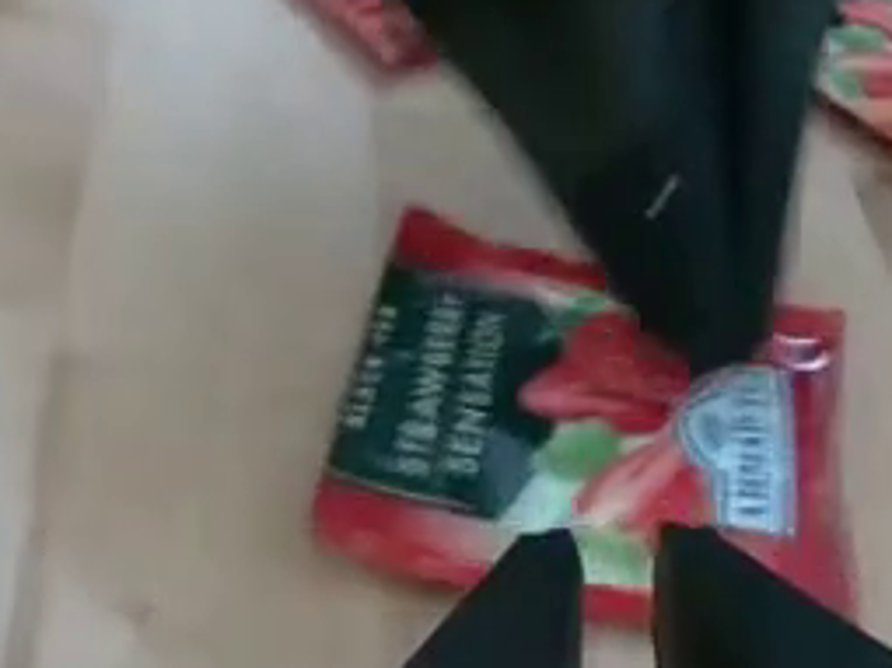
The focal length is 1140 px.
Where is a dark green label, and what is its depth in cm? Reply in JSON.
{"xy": [442, 438], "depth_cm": 16.2}
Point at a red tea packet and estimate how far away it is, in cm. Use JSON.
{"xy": [529, 421], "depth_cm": 16.6}
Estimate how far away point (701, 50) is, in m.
0.144
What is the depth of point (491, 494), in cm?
15.8
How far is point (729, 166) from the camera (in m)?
0.148
